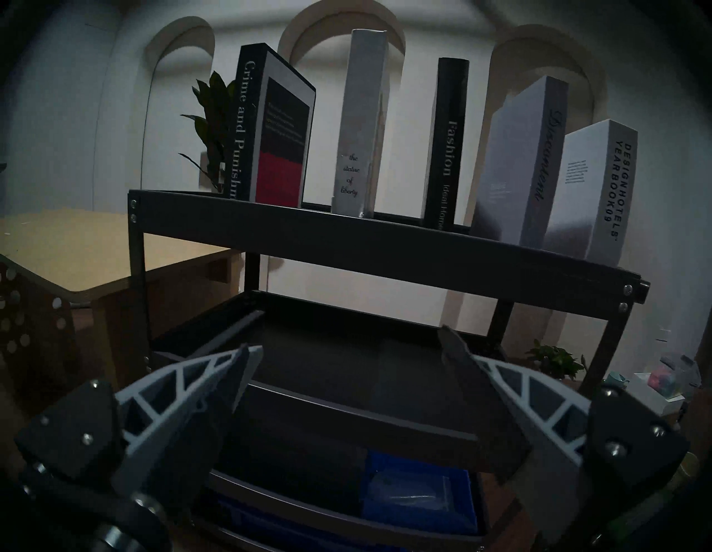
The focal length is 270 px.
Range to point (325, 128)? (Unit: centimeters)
175.5 centimeters
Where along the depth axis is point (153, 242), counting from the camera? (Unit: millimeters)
592 millimeters
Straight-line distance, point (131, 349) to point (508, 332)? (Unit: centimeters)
207.5 centimeters
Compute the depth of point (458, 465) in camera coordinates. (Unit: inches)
13.4 inches
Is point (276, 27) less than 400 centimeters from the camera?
yes
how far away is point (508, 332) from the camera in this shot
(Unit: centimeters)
184.3 centimeters
